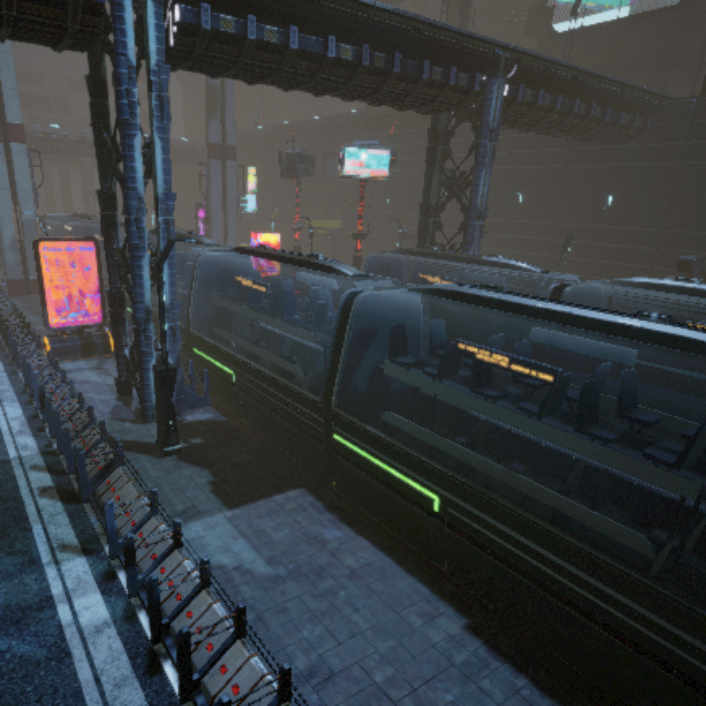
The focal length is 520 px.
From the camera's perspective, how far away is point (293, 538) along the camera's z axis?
34.5 ft

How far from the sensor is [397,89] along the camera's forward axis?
62.2 feet

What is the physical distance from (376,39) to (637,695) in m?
17.9

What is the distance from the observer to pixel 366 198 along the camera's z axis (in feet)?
153

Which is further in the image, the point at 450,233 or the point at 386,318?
the point at 450,233

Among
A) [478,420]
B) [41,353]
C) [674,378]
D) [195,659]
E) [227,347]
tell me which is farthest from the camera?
[41,353]

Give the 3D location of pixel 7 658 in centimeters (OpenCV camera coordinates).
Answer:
(-523, 461, 699)

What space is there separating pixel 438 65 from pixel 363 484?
15.6 metres

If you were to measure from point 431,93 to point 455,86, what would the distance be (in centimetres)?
151

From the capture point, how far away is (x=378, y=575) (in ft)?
31.7

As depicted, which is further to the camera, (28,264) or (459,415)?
(28,264)

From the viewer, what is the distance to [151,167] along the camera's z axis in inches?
583

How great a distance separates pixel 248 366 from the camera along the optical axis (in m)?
14.9

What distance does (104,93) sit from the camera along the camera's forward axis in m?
14.9

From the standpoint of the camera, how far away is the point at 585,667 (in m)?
7.92

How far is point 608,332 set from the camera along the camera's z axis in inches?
318

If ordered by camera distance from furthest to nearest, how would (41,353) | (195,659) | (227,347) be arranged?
(41,353), (227,347), (195,659)

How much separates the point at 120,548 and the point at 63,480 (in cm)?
372

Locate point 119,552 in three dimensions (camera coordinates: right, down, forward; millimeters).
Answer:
(-4510, 3848, 9263)

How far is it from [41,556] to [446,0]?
47118 mm

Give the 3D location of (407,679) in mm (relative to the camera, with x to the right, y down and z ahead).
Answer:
(791, 4907, 7483)

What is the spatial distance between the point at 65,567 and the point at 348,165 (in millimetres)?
23979

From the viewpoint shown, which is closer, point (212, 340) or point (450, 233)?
point (212, 340)
